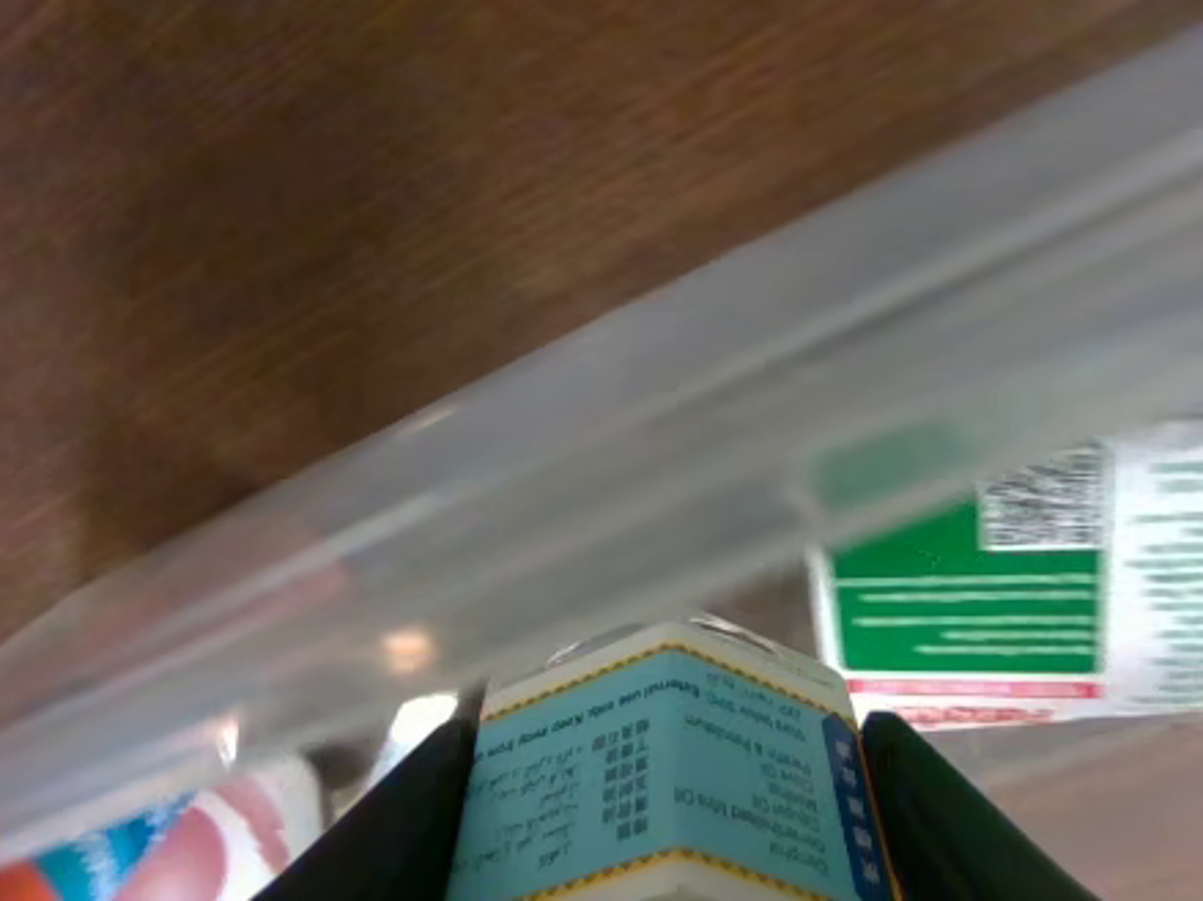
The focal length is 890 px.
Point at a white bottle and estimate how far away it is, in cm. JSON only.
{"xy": [667, 803], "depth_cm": 7.0}
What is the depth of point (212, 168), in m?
0.14
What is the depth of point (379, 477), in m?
0.16
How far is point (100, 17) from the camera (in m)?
0.13
